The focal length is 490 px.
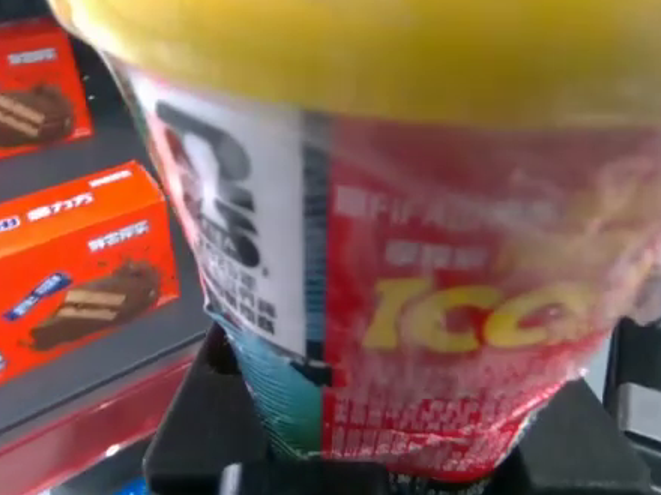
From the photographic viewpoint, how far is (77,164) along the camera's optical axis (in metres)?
0.439

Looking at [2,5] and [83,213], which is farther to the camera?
[2,5]

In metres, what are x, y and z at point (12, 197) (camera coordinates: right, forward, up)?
(-0.258, 0.400, 0.041)

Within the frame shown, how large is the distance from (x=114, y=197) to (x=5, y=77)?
0.626 feet

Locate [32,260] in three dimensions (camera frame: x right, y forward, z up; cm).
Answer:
(-15.3, 25.4, -0.6)

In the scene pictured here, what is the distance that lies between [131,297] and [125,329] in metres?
0.028

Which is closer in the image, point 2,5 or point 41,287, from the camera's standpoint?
point 41,287

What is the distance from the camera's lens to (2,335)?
27.1 centimetres

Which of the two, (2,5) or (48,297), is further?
(2,5)

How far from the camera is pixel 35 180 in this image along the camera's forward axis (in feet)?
1.361

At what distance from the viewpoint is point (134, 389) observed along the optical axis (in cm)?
31.5

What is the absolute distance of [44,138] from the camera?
42.7 centimetres

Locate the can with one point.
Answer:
(448,279)

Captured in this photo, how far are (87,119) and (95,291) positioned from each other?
219 mm

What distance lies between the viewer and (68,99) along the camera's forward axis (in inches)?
16.53

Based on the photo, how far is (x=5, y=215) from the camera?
259mm

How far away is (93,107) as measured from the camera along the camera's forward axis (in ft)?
1.600
